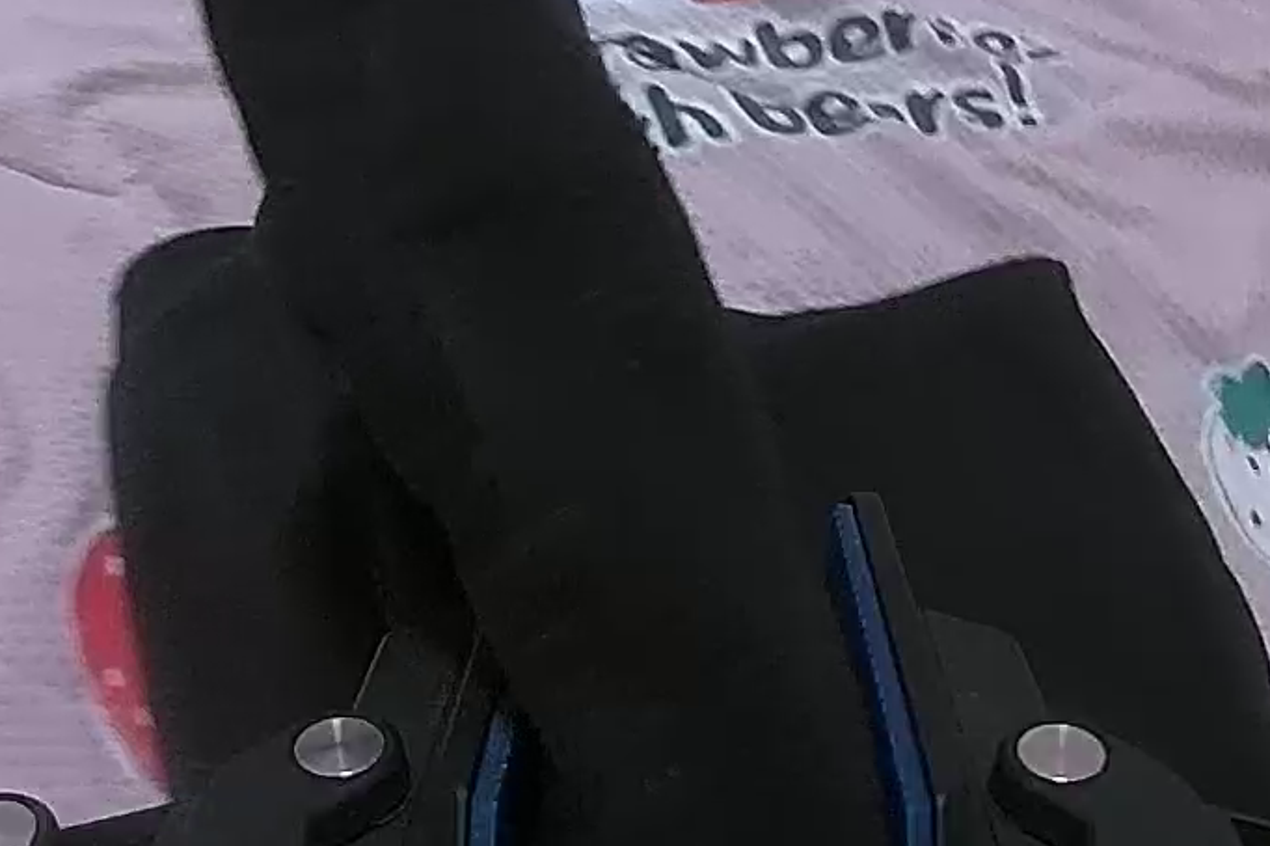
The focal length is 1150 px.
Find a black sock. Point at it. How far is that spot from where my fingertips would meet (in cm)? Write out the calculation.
Where the fingertips would meet: at (691, 558), depth ≈ 13.1 cm
Black sock: at (472, 228), depth ≈ 10.1 cm
Forward = object depth − fingertip depth = 10.1 − 13.1 = -3.0 cm
Right of the fingertips ≈ -1.9 cm
Down from the fingertips ≈ -3.7 cm
Distance = √(forward² + right² + down²) = √((-3.0)² + (-1.9)² + (-3.7)²) = 5.1 cm
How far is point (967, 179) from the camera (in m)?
0.333
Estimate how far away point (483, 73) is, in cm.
10.5
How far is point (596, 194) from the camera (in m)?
0.103
